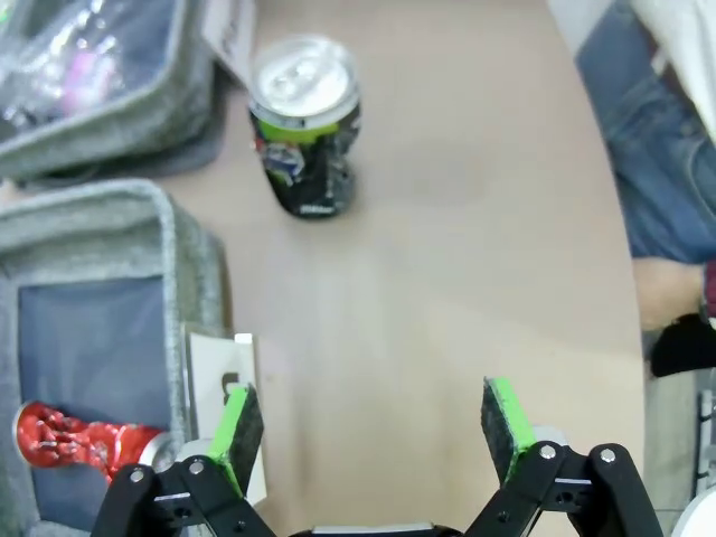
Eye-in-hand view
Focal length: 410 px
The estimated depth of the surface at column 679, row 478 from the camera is 104 cm.
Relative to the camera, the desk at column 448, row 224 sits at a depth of 30 cm.
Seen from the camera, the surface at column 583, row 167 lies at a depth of 32 cm.
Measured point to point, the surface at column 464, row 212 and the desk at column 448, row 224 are 2 cm apart.
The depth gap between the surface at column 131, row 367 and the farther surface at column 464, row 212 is 5 cm.
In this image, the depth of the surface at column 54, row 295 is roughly 26 cm.
